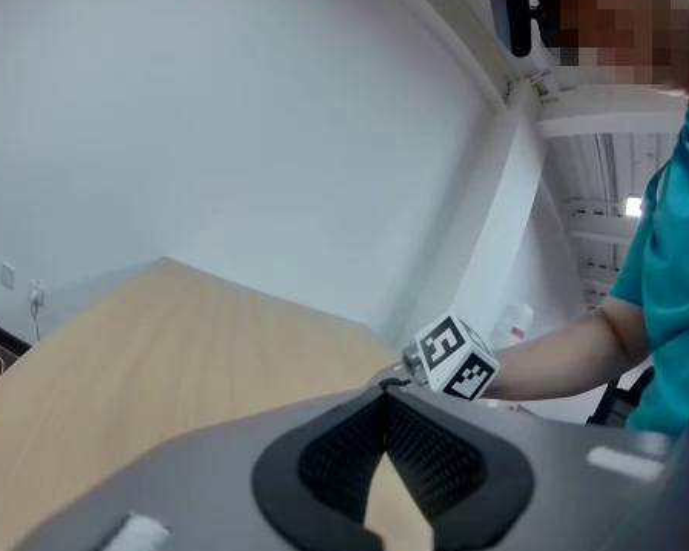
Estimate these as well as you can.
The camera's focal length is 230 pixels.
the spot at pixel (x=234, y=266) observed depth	0.931 m
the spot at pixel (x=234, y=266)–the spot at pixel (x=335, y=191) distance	0.550 m
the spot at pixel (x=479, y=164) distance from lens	1.325 m
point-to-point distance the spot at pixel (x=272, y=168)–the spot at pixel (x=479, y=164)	1.315 m
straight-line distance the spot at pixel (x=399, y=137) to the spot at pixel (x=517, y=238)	1.090 m
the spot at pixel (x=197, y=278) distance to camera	0.773 m
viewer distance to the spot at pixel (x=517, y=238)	1.367 m
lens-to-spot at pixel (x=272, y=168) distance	0.902 m
